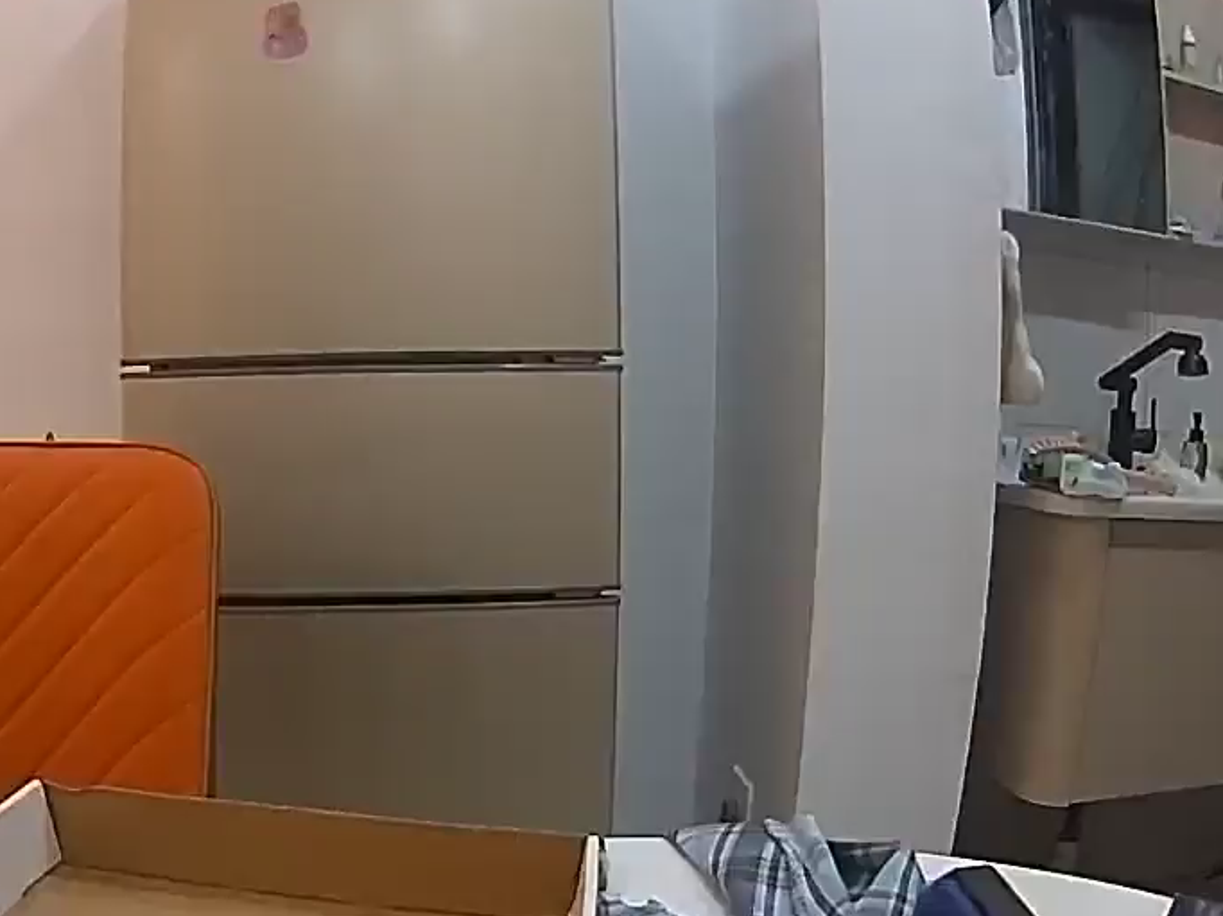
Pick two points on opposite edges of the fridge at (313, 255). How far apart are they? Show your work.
Actual size ≈ 50.8 cm
Endpoints: (124, 255), (615, 255)
Apparent size = 615 - 124 = 491 px
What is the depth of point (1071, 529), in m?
1.233
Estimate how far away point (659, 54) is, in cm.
155.3
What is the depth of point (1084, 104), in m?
1.511
